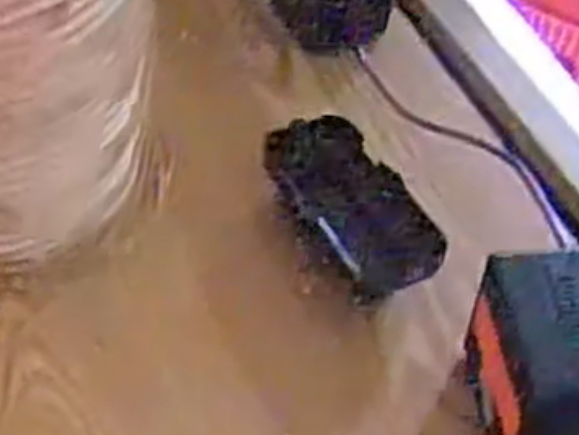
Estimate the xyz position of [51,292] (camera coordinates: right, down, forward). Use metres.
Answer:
(-0.113, 0.035, 0.568)

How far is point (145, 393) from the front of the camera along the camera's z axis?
21.52 inches

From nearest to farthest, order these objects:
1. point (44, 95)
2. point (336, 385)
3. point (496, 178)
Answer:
point (44, 95) < point (336, 385) < point (496, 178)

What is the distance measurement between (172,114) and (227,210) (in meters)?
0.068

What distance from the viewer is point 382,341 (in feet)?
1.888

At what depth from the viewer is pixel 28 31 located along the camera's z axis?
19.17 inches

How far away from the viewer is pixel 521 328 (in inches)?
20.31

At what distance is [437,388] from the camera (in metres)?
0.550

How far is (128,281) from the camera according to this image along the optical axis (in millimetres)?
585

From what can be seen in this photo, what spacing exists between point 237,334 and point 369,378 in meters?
0.067

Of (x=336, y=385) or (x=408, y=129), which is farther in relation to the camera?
(x=408, y=129)

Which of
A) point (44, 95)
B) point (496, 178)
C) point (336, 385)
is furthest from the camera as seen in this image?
point (496, 178)

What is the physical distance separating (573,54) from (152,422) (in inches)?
24.67

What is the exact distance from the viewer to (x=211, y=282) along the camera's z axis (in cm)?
59.5

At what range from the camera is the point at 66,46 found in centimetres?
50.3

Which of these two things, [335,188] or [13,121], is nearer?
[13,121]

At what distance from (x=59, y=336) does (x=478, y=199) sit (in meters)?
0.237

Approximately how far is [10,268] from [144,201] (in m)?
0.078

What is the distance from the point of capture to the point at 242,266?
1.982ft

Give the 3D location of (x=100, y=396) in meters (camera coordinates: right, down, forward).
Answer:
(-0.085, 0.081, 0.539)

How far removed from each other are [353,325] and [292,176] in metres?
0.086

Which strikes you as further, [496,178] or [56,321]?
[496,178]

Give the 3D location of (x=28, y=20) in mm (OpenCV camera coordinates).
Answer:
(-104, -78, 484)
